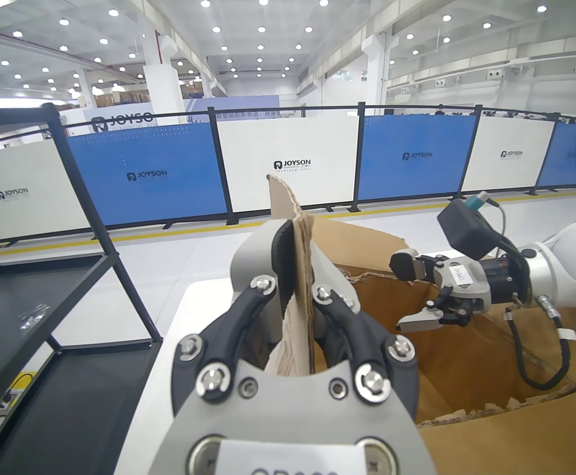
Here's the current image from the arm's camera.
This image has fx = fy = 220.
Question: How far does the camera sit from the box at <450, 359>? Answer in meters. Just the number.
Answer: 0.33

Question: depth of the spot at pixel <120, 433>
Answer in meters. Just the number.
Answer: 0.46

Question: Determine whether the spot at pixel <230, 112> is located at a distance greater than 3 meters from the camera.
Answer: nope

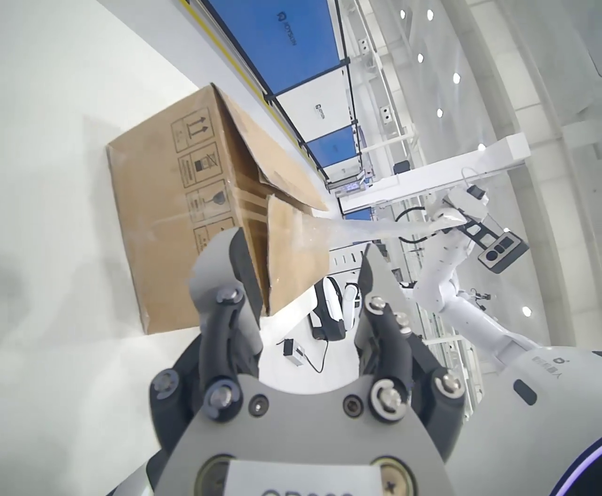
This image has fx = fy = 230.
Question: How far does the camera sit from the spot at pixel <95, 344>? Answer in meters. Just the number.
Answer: 0.21

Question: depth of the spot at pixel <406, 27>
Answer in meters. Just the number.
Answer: 5.87

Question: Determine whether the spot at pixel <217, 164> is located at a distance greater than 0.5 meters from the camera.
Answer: nope

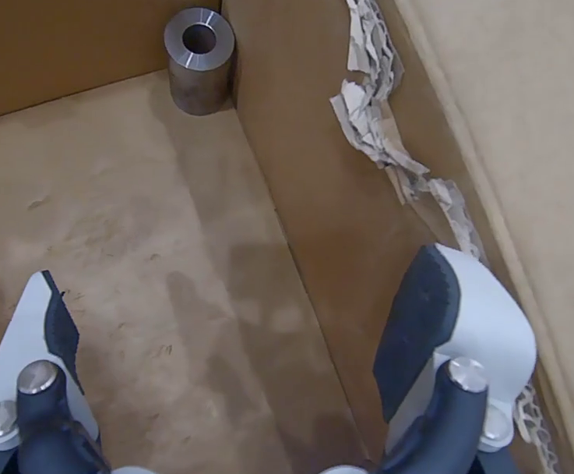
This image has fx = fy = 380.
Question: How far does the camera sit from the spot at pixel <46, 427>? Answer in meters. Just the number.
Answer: 0.07

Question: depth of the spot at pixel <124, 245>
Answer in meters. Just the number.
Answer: 0.25

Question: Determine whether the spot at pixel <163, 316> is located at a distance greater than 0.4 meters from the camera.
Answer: nope

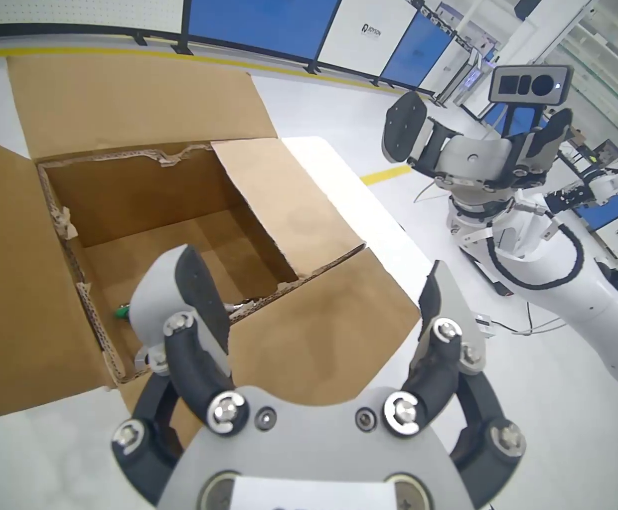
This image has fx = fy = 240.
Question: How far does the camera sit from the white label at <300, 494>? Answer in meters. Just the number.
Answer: 0.05

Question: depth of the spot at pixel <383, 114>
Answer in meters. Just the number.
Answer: 2.95

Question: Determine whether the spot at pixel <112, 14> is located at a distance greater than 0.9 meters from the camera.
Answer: yep

